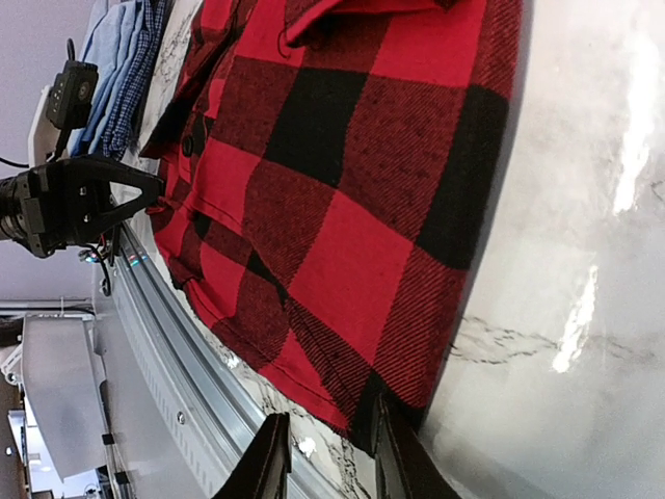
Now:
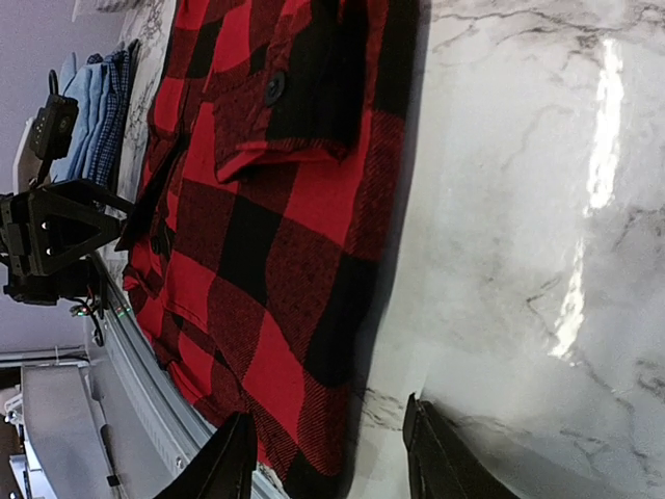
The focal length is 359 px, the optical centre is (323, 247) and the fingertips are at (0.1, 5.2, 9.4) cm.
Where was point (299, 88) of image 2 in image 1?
out of view
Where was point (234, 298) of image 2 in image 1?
[285, 183]
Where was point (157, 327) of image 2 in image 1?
[177, 244]
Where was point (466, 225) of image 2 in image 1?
[576, 102]
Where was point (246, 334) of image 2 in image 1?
[300, 225]
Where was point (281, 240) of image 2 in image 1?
[368, 100]
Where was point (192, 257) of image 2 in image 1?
[232, 143]
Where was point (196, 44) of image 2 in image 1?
out of view
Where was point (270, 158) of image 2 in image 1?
[358, 5]
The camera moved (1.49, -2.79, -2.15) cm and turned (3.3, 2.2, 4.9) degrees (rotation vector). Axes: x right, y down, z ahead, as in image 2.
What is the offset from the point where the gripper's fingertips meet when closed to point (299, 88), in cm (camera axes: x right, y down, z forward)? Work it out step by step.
Same point in image 1: out of view, so can't triangulate
Depth by eye ≈ 9.7 cm
Right of the camera ≈ -0.7 cm
Down from the camera ≈ -4.6 cm
From the fingertips = (right, down, depth) − fingertips = (-0.7, -4.6, 9.7) − (0.1, 5.2, 9.4) = (-0.8, -9.8, 0.3) cm
Would the fingertips close on that exact spot? no
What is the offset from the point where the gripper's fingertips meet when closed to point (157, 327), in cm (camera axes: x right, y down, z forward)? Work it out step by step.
Same point in image 1: (177, 244)
Lens distortion: too large to triangulate
Depth by eye ≈ 23.2 cm
Right of the camera ≈ -11.8 cm
Down from the camera ≈ 5.7 cm
From the fingertips = (right, down, depth) − fingertips = (-11.8, 5.7, 23.2) − (0.1, 5.2, 9.4) = (-11.9, 0.5, 13.8) cm
Would the fingertips close on that exact spot? no
